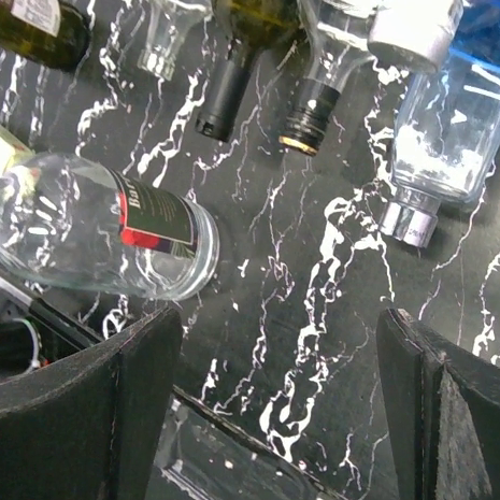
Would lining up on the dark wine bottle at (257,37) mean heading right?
no
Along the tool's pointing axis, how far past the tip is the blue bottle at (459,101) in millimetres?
151 mm
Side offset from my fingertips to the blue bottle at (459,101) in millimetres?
97 mm right
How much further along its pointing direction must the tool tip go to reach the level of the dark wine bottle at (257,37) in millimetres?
271 mm
